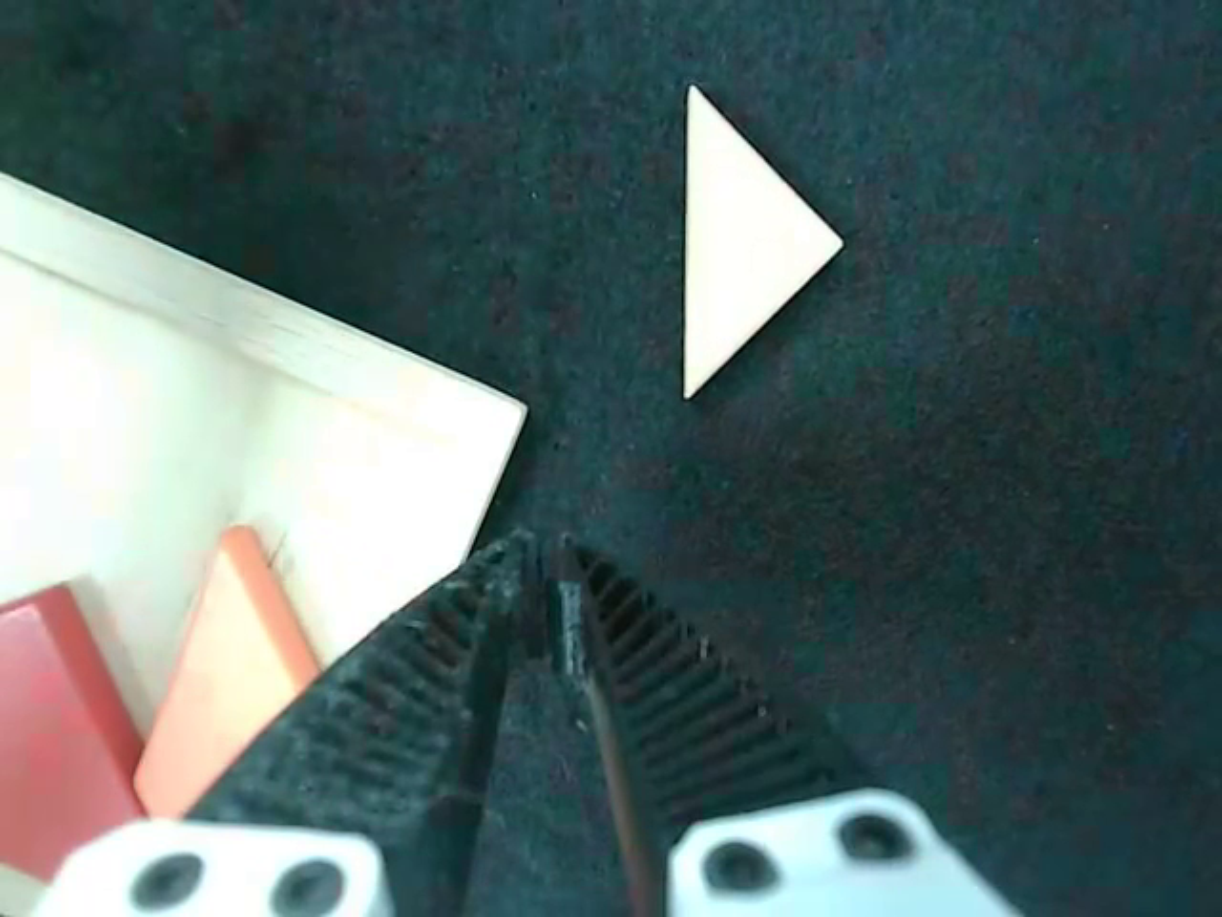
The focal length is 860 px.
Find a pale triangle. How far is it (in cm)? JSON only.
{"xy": [745, 239], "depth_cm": 13.7}
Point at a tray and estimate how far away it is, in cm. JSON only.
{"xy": [287, 344], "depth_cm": 14.6}
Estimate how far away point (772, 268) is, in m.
0.138
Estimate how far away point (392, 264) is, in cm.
14.5
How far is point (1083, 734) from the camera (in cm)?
15.4
